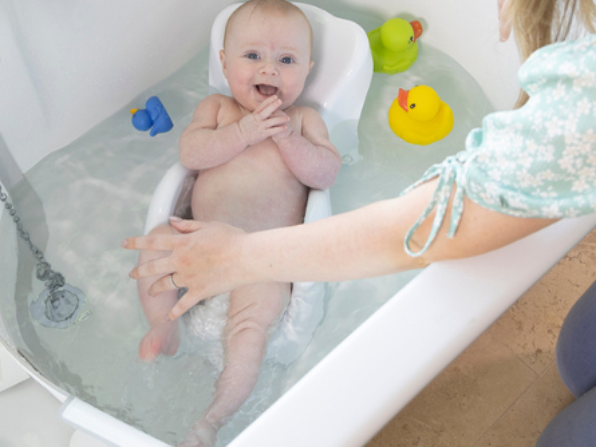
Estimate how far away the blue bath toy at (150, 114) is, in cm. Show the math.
Opposite edges: (148, 98), (166, 132)
True size ≈ 7.6 cm
Apparent size = √((166 - 148)² + (132 - 98)²) = 38 px
Focal length ≈ 750 px
Depth = focal length × true size / apparent size = 750 × 7.6 / 38 = 150.0 cm
